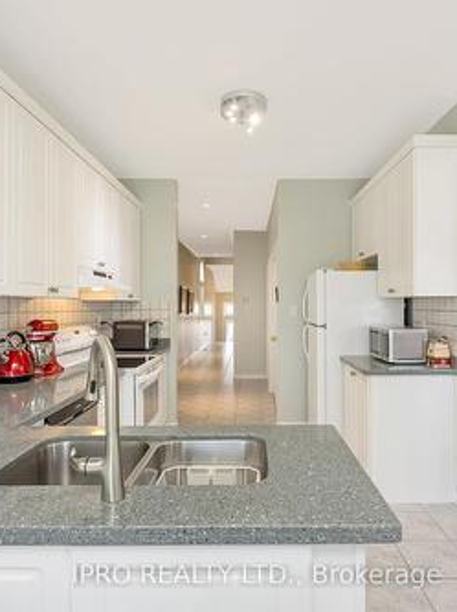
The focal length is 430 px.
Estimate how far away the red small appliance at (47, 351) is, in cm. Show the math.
Edge pixels: (41, 319), (47, 377)
Actual span ≈ 35.0 cm
Span in the image = √((47 - 41)² + (377 - 319)²) = 58 px
Distance from the camera = focal length · actual span / span in the image = 430 · 35.0 / 58 = 259.5 cm
